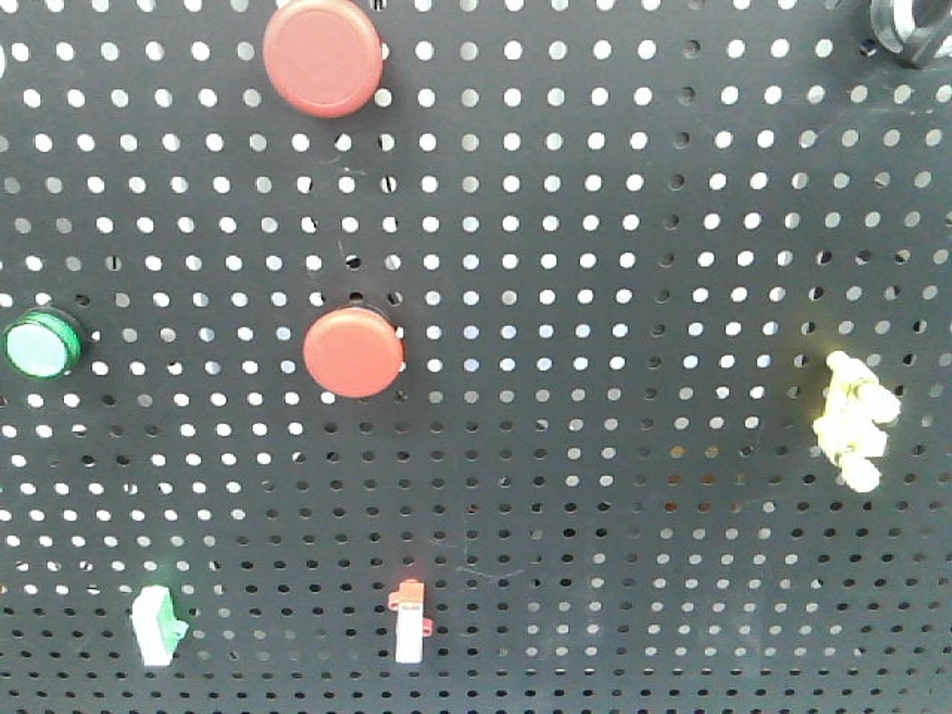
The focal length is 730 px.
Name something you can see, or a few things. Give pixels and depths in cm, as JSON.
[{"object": "yellow plastic valve handle", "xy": [850, 433], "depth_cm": 30.1}, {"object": "black perforated pegboard panel", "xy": [619, 253], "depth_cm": 29.4}, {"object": "green round push button", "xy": [37, 344], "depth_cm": 29.4}]
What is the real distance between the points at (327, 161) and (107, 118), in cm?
8.1
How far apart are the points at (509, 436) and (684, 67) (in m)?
0.167
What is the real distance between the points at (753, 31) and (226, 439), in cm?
27.0
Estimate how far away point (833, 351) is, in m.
0.317
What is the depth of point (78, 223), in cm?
28.6
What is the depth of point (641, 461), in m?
0.340
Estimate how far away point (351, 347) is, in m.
0.285
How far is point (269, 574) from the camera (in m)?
0.367
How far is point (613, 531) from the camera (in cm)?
36.0
